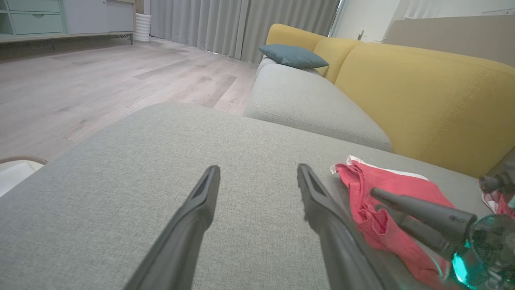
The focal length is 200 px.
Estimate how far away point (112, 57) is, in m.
1.86
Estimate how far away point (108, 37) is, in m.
2.54
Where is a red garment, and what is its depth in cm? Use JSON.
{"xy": [363, 177], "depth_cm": 25.5}
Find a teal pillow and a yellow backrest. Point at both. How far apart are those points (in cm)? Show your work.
Teal pillow: at (290, 55), depth: about 160.2 cm
Yellow backrest: at (435, 96), depth: about 63.1 cm
Difference in the image plane: about 69.1 cm
Depth difference = 160.2 - 63.1 = 97.1 cm
Total distance = sqrt(difference in the image plane^2 + depth difference^2) = sqrt(69.1^2 + 97.1^2) = 119.2 cm
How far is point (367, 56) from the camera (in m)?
1.16
